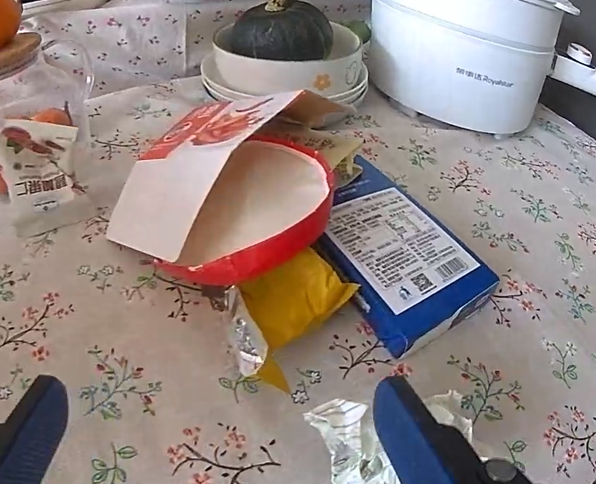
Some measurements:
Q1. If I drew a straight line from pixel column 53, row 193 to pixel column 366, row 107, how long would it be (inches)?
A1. Close to 13.1 inches.

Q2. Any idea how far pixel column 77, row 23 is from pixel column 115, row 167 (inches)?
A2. That's roughly 9.0 inches.

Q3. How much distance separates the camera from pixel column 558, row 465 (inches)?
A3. Somewhere near 7.9 inches.

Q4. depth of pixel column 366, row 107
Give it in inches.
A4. That's 18.4 inches.

